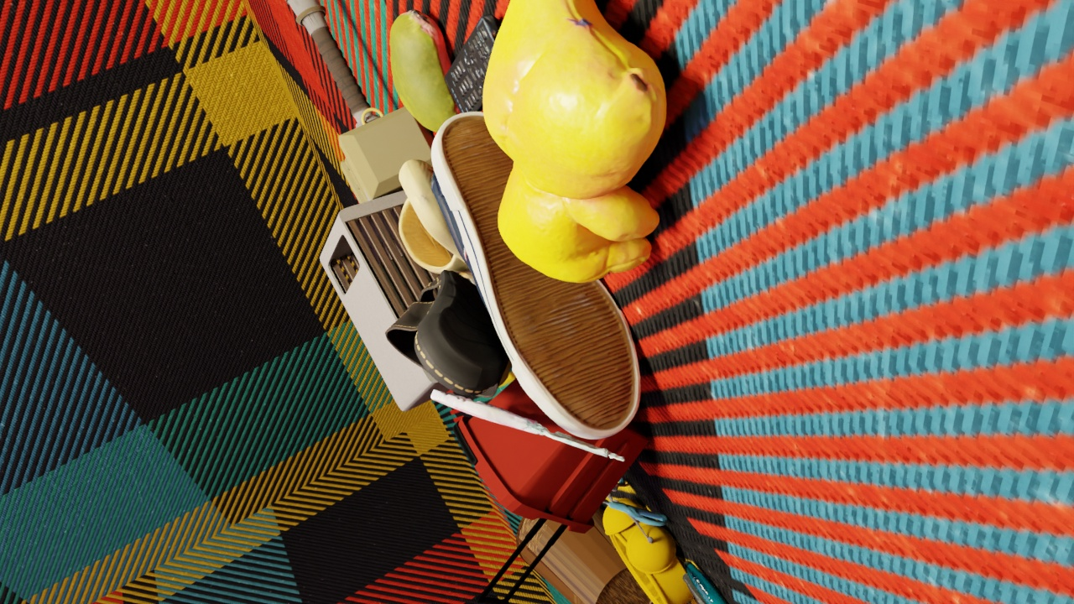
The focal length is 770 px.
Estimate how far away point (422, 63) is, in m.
0.699
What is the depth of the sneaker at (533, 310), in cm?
67.0
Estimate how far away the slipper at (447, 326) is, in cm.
71.2
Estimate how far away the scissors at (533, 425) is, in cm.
58.7
